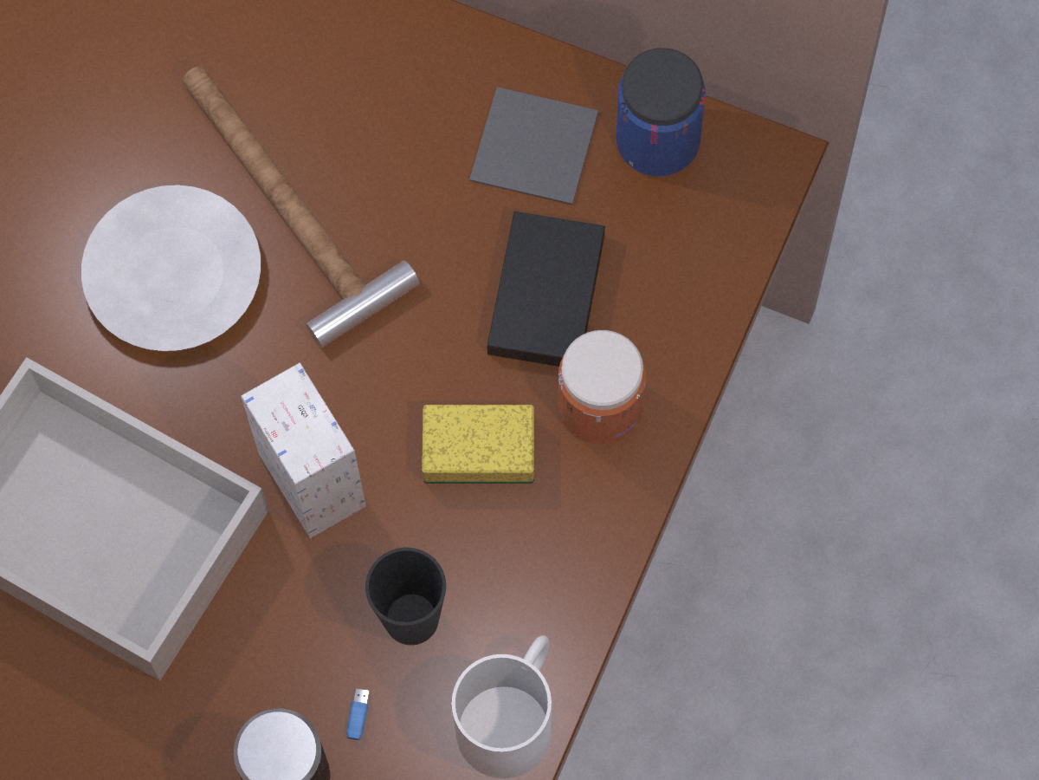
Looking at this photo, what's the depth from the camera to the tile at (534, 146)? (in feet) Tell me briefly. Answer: 8.6ft from the camera.
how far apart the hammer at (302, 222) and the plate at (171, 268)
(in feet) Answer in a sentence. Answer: The distance is about 0.4ft.
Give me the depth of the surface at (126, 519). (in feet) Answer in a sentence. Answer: It's roughly 8.1ft from the lens.
